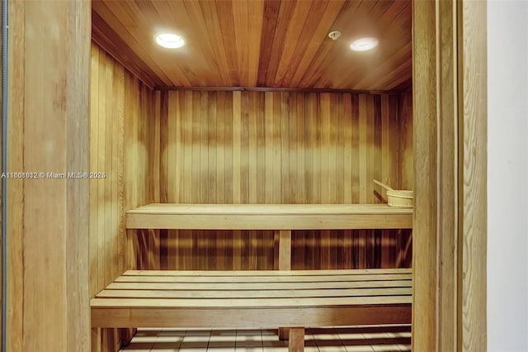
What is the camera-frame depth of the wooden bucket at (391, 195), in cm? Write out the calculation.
Edges: (373, 181), (413, 193)
Real size parallel to the image plane: about 37.4 cm
Size in the image = sqrt((413 - 373)^2 + (193 - 181)^2) = 42 px
Focal length: about 270 px
Depth = focal length * real size / size in the image = 270 * 37.4 / 42 = 240.4 cm
